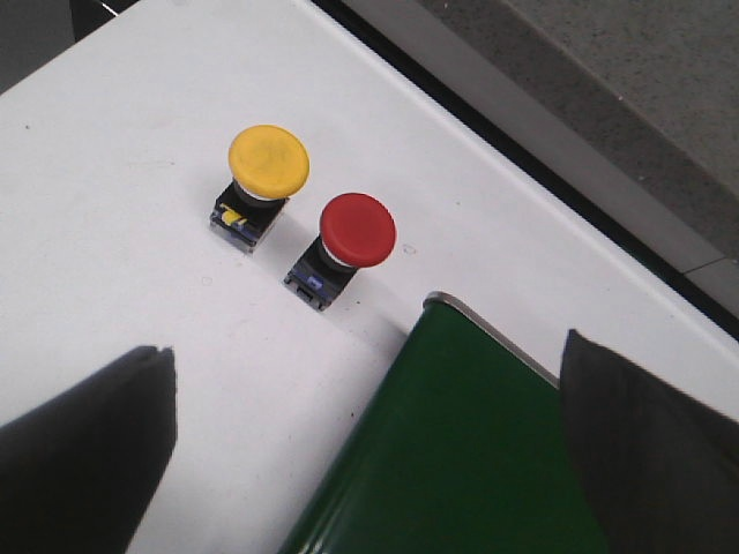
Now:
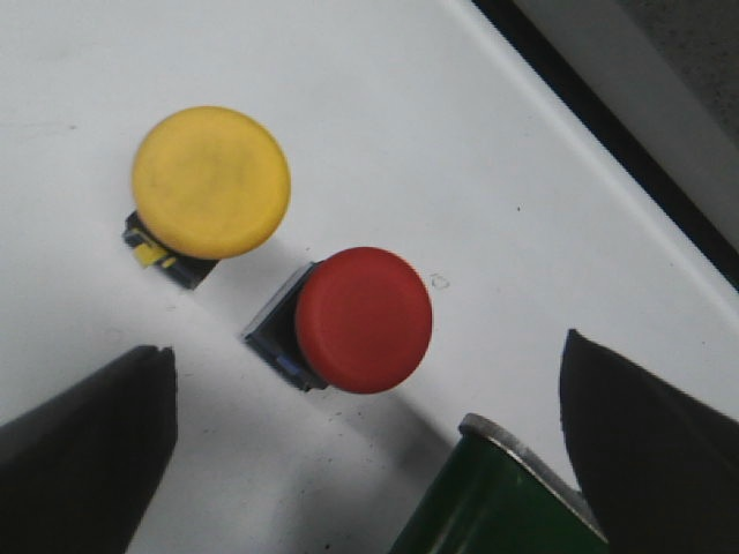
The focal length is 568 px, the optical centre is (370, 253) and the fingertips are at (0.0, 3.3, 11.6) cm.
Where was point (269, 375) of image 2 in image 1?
[302, 304]
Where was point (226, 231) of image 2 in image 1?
[279, 182]
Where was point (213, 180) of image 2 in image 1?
[269, 158]
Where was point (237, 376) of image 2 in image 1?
[283, 305]
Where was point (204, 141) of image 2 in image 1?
[263, 140]
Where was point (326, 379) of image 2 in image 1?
[338, 259]
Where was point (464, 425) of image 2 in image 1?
[427, 299]
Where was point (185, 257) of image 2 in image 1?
[254, 208]
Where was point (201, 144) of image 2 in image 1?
[262, 141]
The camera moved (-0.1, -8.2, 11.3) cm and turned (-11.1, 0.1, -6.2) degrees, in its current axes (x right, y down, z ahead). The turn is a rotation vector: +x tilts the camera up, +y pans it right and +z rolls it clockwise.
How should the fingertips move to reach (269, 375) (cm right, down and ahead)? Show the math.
Match in image 1: (302, 304)
Lens distortion: small
With the camera's turn undone = (302, 304) rotated by (11.1, -0.1, 6.2) degrees = (302, 186)
Disparity in y = 186 − 375 = -189 px
Pixels from centre = 186 − 253 = -67 px
Depth = (focal length × move down − pixels from centre × move ahead) ÷ disparity = (568 × (-8.2) − (-67) × 11.3) ÷ (-189) = (-4657.6 − (-757.1)) ÷ (-189) = -3900.5 ÷ (-189) = 20.6 cm
Right of the camera = (x − centre x) × depth ÷ focal length = (269 − 370) × 20.6 ÷ 568 = -3.7 cm
Down from the camera = (y − centre y) × depth ÷ focal length = (375 − 253) × 20.6 ÷ 568 = 4.4 cm
From the fingertips = (right, down, depth) − fingertips = (-3.7, 4.4, 20.6) − (0.0, 3.3, 11.6) = (-3.7, 1.1, 9.0) cm
Would closing now pinch that exact spot? no
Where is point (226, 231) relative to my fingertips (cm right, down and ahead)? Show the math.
Match in image 1: (279, 182)
Lens distortion: small
With the camera's turn undone = (279, 182) rotated by (11.1, -0.1, 6.2) degrees = (288, 56)
Disparity in y = 56 − 231 = -175 px
Pixels from centre = 56 − 253 = -197 px
Depth = (focal length × move down − pixels from centre × move ahead) ÷ disparity = (568 × (-8.2) − (-197) × 11.3) ÷ (-175) = (-4657.6 − (-2226.1)) ÷ (-175) = -2431.5 ÷ (-175) = 13.9 cm
Right of the camera = (x − centre x) × depth ÷ focal length = (226 − 370) × 13.9 ÷ 568 = -3.5 cm
Down from the camera = (y − centre y) × depth ÷ focal length = (231 − 253) × 13.9 ÷ 568 = -0.5 cm
From the fingertips = (right, down, depth) − fingertips = (-3.5, -0.5, 13.9) − (0.0, 3.3, 11.6) = (-3.5, -3.8, 2.3) cm
Would closing now pinch that exact spot? no
